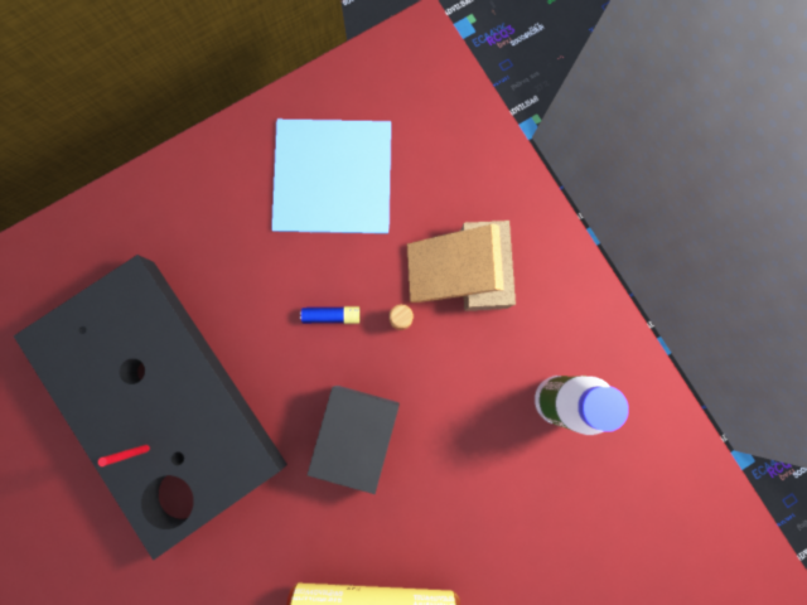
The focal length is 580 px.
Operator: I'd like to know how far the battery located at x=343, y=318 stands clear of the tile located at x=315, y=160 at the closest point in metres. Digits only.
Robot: 0.067
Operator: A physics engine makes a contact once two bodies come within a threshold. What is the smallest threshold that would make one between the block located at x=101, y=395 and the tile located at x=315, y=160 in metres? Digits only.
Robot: 0.102
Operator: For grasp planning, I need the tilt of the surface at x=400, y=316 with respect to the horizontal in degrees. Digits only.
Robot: 1
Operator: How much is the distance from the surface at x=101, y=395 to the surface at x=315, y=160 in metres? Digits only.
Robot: 0.267
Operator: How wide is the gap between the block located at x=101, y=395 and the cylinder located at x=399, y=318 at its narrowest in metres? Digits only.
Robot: 0.141
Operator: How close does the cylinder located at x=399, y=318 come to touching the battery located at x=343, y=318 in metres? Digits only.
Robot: 0.026
